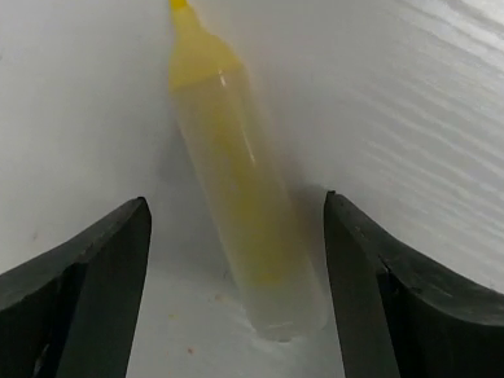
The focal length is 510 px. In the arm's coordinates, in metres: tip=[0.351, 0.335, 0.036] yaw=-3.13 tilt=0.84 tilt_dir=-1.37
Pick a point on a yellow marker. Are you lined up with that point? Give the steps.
Yellow marker: pixel (253, 210)
Spot straight below the gripper: (235, 208)
Gap right in the image: about 0.005 m
Gap up in the image: about 0.000 m
Image right, in the arm's axes = (cos(yaw), sin(yaw)) = (cos(-3.13), sin(-3.13)) = (-1.000, -0.012)
Image up, in the arm's axes = (-sin(yaw), cos(yaw)) = (0.012, -1.000)
Move = gap right * image right + gap up * image up = 0.005 * (-1.000, -0.012) + 0.000 * (0.012, -1.000) = (-0.005, 0.000) m
Goal = tip + move = (0.351, 0.335) + (-0.005, 0.000) = (0.346, 0.335) m
Distance to move = sqrt((-0.005)^2 + 0.000^2) = 0.005 m
Lined up (within 0.02 m)? 0.005 < 0.02, so yes
